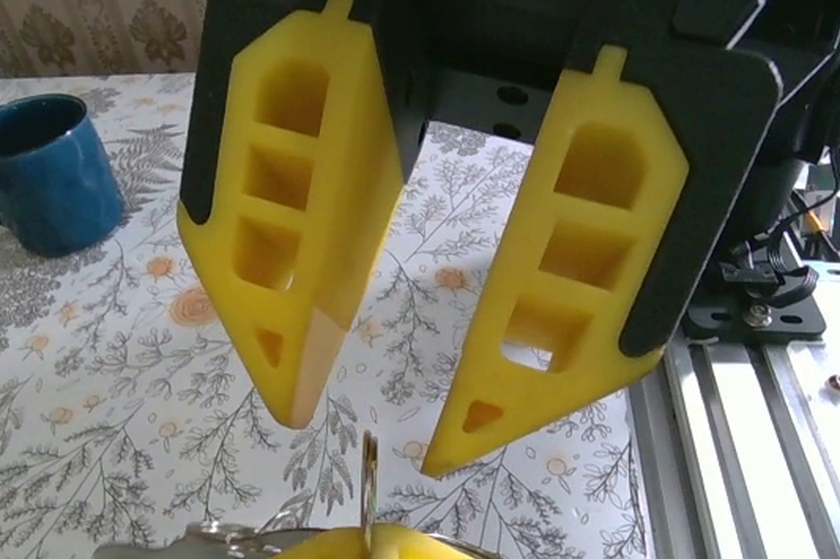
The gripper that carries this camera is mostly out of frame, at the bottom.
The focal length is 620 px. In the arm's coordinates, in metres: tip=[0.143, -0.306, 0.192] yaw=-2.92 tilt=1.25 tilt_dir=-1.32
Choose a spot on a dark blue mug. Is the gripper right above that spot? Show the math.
Dark blue mug: at (33, 155)
Spot straight below the gripper: below the image
Gap right in the image ≈ -0.215 m
Gap up in the image ≈ 0.314 m
Image right, in the arm's axes = (cos(yaw), sin(yaw)) = (cos(-2.92), sin(-2.92)) = (-0.976, -0.220)
Image up, in the arm's axes = (-sin(yaw), cos(yaw)) = (0.220, -0.976)
Move = gap right × image right + gap up × image up = -0.215 × (-0.976, -0.220) + 0.314 × (0.220, -0.976) = (0.279, -0.259) m
Target = tip + move = (0.143, -0.306) + (0.279, -0.259) = (0.422, -0.565) m
Distance to move = √(0.279² + (-0.259)²) = 0.381 m
Lined up (within 0.02 m)? 0.381 ≥ 0.02, so no
